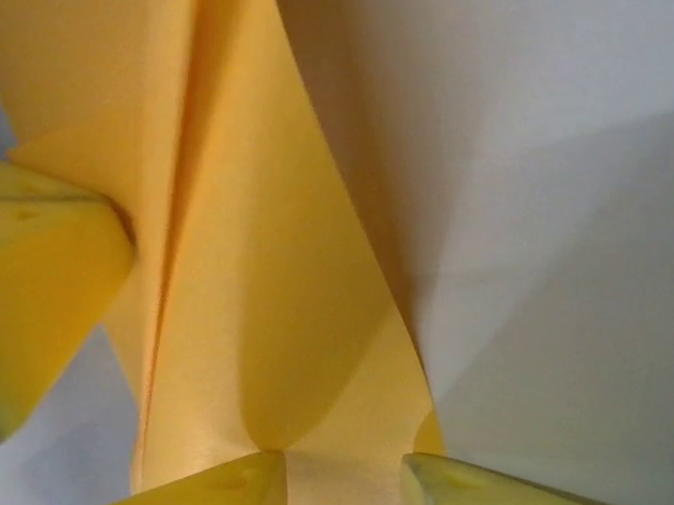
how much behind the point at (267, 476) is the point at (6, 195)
23 millimeters
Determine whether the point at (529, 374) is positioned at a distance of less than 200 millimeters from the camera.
yes
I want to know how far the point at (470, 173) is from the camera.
65 millimeters
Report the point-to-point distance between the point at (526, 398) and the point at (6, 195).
93 millimeters
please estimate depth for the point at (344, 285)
81 millimeters
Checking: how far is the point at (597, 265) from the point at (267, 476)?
52 millimeters
